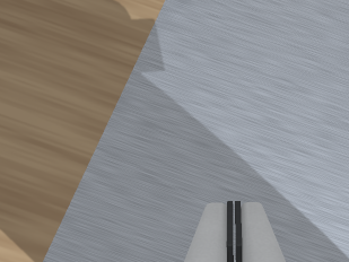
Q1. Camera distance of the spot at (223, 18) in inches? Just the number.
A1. 11.9

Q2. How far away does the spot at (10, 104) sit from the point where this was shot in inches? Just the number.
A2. 11.3

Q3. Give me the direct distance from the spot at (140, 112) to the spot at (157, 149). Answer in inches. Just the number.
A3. 1.0

